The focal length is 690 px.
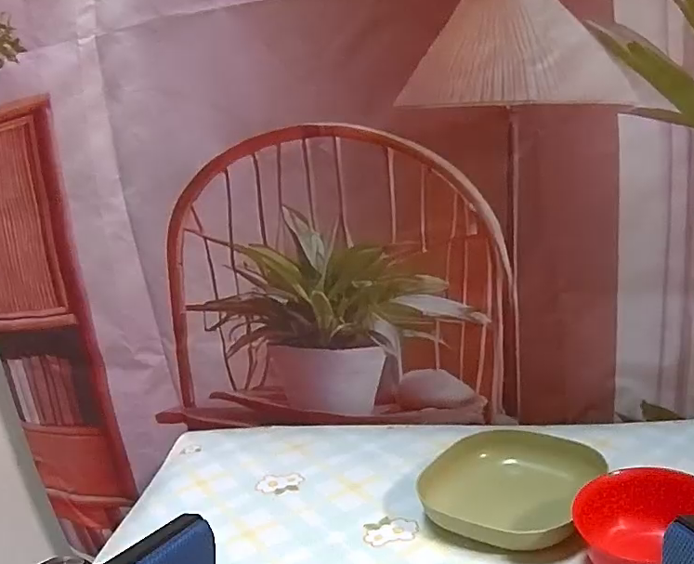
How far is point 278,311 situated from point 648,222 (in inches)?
16.35

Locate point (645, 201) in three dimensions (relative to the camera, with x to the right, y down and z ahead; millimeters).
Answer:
(290, -84, 629)

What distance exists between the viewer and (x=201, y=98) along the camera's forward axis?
72.0 cm

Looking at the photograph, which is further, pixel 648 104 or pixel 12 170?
pixel 12 170

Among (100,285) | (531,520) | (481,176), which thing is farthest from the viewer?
(100,285)

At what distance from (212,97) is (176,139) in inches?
2.60

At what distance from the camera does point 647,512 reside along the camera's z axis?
455mm

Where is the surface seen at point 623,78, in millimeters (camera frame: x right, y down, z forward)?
(257, -199, 598)

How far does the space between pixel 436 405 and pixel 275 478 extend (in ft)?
0.720

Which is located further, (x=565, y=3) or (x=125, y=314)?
(x=125, y=314)

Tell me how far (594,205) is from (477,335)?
0.188 meters

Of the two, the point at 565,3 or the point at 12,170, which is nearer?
the point at 565,3

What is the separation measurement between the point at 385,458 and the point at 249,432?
0.176 m

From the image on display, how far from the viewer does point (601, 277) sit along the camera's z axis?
0.668 metres

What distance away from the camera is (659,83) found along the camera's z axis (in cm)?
58.9

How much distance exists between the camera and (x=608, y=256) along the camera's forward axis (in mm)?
659

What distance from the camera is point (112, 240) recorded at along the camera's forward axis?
803 mm

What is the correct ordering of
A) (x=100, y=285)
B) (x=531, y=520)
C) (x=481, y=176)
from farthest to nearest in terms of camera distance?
(x=100, y=285)
(x=481, y=176)
(x=531, y=520)

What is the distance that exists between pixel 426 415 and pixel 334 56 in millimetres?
406

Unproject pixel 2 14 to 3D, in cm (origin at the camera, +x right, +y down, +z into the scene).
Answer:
(-43.1, -33.2, 72.5)

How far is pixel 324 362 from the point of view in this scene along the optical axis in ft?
2.573

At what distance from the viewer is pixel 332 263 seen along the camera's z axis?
2.452 ft

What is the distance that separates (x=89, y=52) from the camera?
2.386 feet
